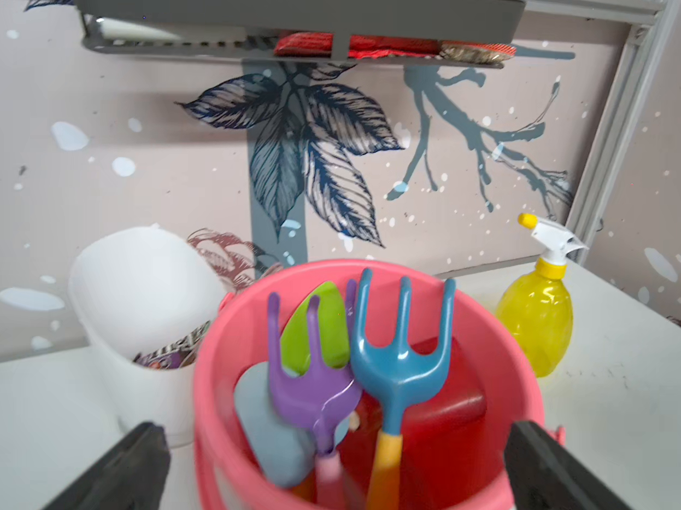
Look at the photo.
Query: How far should the end effector advance along its axis to be level with the green spade at 332,304?
(A) 5.0 inches (B) 3.4 inches (C) 7.5 inches (D) 2.3 inches
Result: C
Query: Side offset from my fingertips to the green spade at 332,304?
Result: Left by 0.2 inches.
